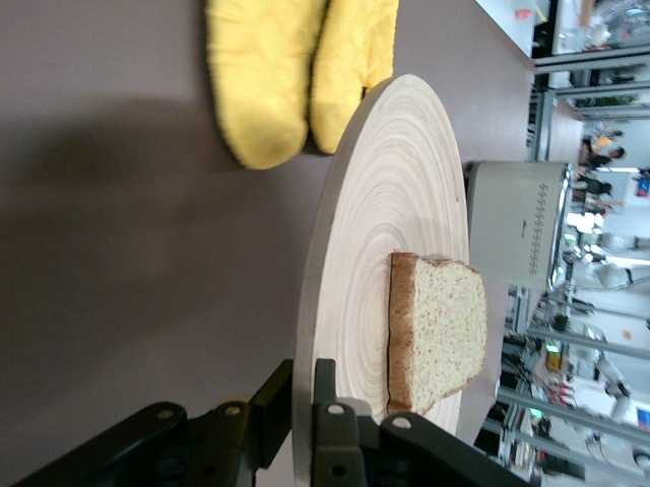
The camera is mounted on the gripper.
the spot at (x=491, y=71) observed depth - 85.4 centimetres
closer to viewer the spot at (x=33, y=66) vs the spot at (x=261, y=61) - the spot at (x=33, y=66)
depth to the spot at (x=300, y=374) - 13.8 centimetres
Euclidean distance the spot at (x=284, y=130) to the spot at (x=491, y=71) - 73.0 centimetres
